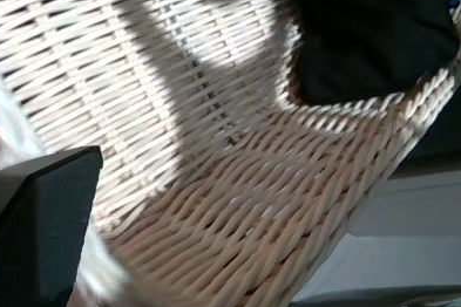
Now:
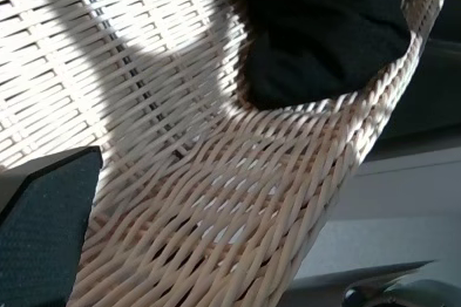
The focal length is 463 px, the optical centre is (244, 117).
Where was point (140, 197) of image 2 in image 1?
[194, 176]
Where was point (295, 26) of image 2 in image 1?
[346, 27]
